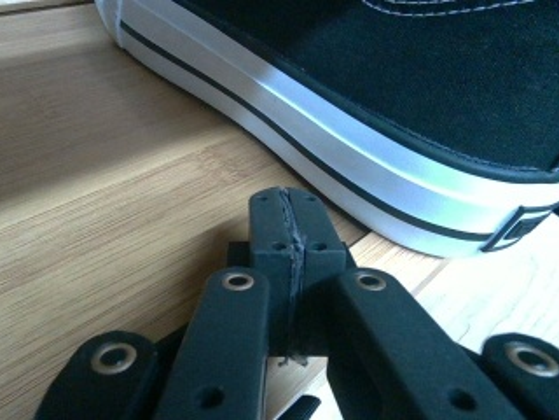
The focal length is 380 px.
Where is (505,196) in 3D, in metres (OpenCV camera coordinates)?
(0.058, -0.003, 0.102)

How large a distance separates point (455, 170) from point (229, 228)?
64 mm

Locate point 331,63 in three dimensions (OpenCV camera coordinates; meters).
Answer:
(0.015, -0.042, 0.110)

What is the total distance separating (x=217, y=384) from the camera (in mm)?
50

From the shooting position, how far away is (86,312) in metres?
0.090

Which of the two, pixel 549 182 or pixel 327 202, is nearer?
pixel 549 182

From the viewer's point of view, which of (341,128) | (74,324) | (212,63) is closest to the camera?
(74,324)

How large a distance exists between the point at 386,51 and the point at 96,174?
0.094m

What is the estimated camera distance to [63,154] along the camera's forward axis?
120 mm

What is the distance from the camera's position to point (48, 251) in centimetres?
9.7

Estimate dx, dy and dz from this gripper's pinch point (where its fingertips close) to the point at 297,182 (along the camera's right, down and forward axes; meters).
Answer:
(0.007, -0.017, 0.024)

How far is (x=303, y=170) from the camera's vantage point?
12.9cm

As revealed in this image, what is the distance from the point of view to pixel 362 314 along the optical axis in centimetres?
6.4

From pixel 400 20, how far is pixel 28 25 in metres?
0.165

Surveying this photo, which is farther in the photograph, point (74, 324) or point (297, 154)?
point (297, 154)

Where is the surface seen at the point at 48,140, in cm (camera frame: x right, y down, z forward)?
(-7.9, -2.4, 12.3)

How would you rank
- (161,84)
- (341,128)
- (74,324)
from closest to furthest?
1. (74,324)
2. (341,128)
3. (161,84)

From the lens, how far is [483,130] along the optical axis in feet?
0.319

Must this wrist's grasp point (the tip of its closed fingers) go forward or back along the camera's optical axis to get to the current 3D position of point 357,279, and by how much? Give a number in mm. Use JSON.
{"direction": "back", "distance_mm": 40}

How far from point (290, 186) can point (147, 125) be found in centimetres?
5.9

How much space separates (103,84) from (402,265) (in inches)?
5.19

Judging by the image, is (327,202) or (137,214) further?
(327,202)

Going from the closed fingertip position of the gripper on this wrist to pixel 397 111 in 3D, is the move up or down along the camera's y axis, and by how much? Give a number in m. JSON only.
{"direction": "up", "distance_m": 0.034}

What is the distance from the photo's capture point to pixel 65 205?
108 mm

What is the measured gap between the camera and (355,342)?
0.063 metres

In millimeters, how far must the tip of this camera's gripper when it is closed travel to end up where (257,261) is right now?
39

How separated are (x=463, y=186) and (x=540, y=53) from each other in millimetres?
33
